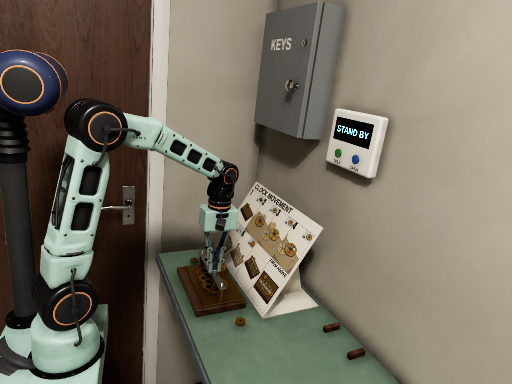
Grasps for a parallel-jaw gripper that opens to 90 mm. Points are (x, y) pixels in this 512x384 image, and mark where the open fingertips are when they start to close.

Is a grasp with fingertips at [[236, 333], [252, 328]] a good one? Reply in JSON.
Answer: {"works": false, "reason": "misses"}

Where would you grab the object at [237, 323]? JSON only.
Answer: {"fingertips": [[230, 322], [249, 325]]}

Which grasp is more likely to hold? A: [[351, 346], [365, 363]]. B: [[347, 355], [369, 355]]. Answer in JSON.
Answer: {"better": "A", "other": "finger_hits_object"}

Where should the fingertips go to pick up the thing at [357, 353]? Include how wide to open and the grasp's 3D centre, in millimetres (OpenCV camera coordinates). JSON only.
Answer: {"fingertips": [[350, 347], [362, 364]], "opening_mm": 56, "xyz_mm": [251, 409, 866]}

